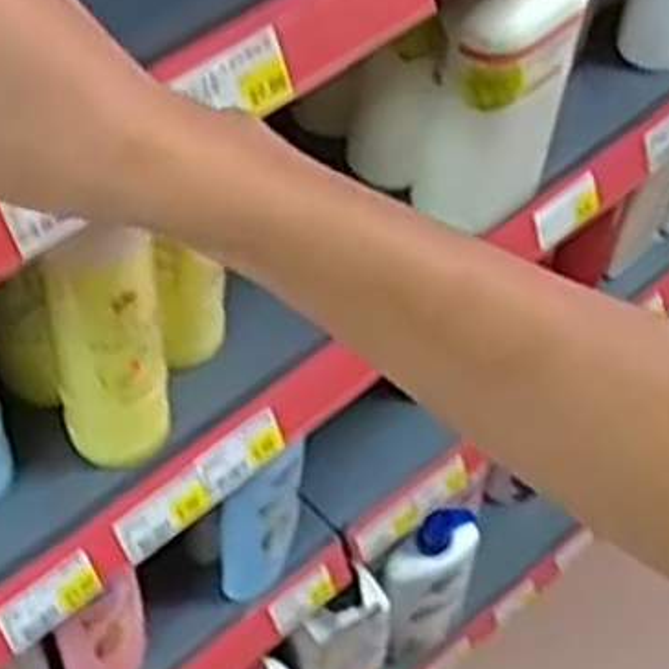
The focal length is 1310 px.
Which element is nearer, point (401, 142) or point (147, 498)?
point (147, 498)

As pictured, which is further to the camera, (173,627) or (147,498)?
(173,627)

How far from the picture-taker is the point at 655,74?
0.981 m

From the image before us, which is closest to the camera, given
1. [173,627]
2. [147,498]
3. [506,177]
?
[147,498]

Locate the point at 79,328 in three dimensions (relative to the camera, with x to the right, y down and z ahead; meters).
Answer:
(-0.127, -0.003, 0.654)

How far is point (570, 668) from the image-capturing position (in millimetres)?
1456

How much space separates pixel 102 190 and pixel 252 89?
8.50 inches

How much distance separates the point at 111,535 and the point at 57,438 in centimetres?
6.4

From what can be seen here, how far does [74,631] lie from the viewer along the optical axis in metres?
0.873

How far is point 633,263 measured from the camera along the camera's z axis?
4.081 ft

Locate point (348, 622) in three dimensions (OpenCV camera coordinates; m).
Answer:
(0.013, 0.260, 1.171)

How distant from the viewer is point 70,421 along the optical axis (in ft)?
2.437

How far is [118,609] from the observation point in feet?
2.968

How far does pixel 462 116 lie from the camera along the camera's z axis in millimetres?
810

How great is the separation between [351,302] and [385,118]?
0.511 metres

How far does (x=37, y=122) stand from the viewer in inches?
13.46

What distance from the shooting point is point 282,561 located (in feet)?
3.381

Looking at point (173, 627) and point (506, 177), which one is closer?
point (506, 177)

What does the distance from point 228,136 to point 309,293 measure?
0.049 meters

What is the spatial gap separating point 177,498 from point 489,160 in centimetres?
28.5

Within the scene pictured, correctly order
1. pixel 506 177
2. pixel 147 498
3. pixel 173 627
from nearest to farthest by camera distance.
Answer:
pixel 147 498 < pixel 506 177 < pixel 173 627

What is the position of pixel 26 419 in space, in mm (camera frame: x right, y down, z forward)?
(-179, 50, 761)

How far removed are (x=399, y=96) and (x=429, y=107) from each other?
0.023 metres
